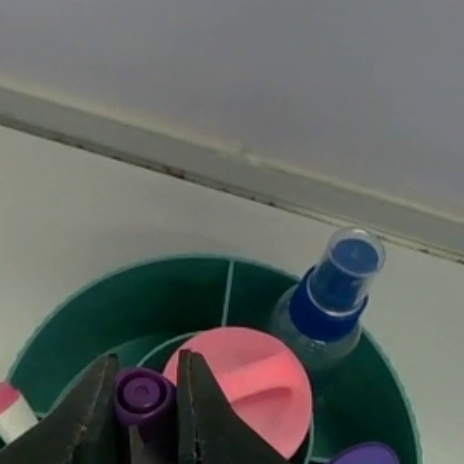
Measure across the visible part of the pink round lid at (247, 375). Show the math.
Physical size ~ 3.9 cm
Endpoints: (193, 339), (311, 418)
Apparent size = sqrt((311 - 193)**2 + (418 - 339)**2) = 142 px
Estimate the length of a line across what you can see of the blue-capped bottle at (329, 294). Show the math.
Physical size ~ 2.3 cm
Endpoints: (306, 275), (360, 320)
Apparent size = sqrt((360 - 306)**2 + (320 - 275)**2) = 70 px
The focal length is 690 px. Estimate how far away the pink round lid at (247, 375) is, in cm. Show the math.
Depth = focal length * physical size / apparent size = 690 * 3.9 / 142 = 19.0 cm
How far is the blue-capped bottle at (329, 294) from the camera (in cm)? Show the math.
Depth = focal length * physical size / apparent size = 690 * 2.3 / 70 = 22.7 cm
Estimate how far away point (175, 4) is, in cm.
34.1
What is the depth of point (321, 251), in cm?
38.5
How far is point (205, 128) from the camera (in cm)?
41.7
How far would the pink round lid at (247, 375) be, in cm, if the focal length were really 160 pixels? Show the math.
Depth = focal length * physical size / apparent size = 160 * 3.9 / 142 = 4.4 cm
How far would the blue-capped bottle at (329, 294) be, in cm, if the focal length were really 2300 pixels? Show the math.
Depth = focal length * physical size / apparent size = 2300 * 2.3 / 70 = 75.6 cm
